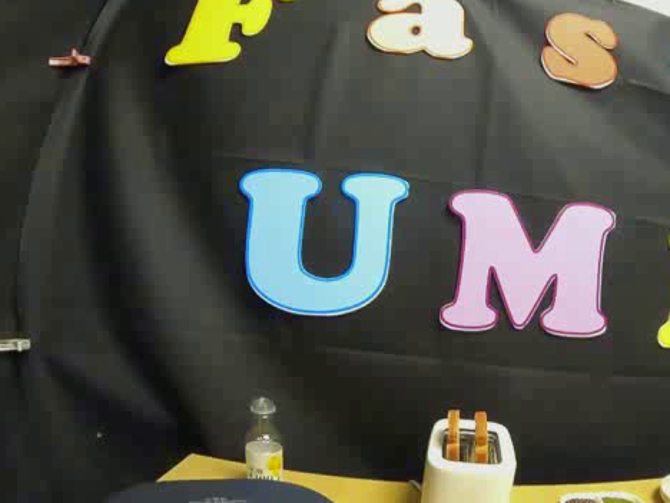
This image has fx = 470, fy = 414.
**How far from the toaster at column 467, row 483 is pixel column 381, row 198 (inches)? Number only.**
23.7

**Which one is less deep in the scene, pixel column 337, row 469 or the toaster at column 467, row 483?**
toaster at column 467, row 483

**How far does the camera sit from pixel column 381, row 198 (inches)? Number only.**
34.9

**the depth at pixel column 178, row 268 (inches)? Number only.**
34.7

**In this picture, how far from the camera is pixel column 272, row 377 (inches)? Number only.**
33.6

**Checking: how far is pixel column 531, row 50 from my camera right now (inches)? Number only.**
35.1

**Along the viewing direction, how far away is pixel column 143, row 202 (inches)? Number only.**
35.4

